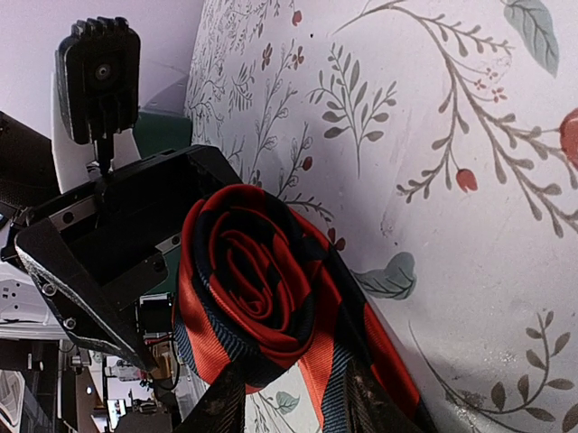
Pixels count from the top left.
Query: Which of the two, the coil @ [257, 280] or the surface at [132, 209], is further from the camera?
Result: surface at [132, 209]
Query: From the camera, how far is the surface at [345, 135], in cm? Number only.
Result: 10.7
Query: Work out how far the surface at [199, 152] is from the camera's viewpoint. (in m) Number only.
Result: 0.163
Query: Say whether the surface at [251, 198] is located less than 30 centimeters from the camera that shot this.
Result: yes
